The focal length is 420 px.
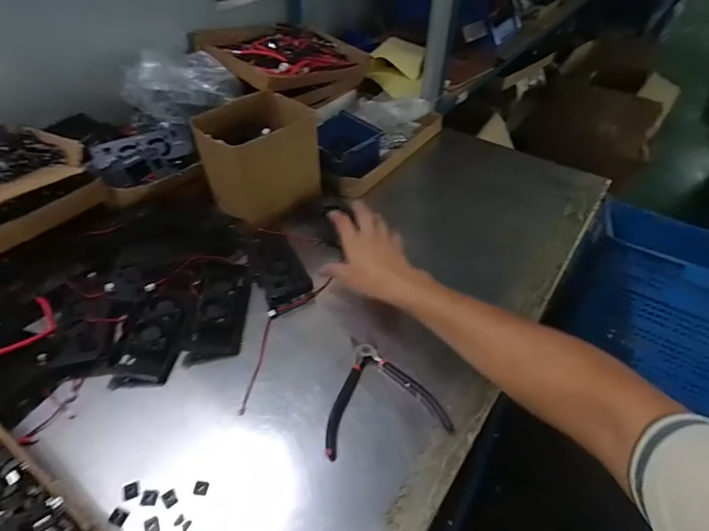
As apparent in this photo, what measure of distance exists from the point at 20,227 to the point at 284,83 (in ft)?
1.56

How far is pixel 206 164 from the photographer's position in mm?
649

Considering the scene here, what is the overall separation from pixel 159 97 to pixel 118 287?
13.17 inches

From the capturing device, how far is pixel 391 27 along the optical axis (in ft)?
4.00

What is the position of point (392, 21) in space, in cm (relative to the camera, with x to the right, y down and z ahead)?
(11.0, -70.7, 120.8)

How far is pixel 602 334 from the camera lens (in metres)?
1.10

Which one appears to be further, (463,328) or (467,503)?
(467,503)

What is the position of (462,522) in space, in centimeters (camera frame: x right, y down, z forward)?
(19.7, 47.2, 76.3)

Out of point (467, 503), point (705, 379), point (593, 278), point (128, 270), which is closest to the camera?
point (128, 270)

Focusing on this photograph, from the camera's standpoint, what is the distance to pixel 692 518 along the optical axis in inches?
9.30

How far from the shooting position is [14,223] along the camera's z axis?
523 mm

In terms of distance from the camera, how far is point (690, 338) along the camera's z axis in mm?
915

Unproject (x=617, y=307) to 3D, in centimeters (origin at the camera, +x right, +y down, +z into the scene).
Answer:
(64.3, 10.3, 101.8)

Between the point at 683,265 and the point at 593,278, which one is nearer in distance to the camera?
the point at 683,265

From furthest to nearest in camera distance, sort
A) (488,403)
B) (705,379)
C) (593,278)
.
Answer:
(593,278) → (705,379) → (488,403)

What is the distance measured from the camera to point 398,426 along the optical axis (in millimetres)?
440

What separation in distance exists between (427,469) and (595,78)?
251.8 centimetres

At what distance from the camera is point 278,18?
3.346 feet

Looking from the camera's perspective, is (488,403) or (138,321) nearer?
(488,403)

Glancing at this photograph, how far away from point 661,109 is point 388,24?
5.568ft

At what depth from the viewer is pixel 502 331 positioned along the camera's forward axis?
0.38 meters

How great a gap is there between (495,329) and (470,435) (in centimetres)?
12.4

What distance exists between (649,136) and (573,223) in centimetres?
175.7
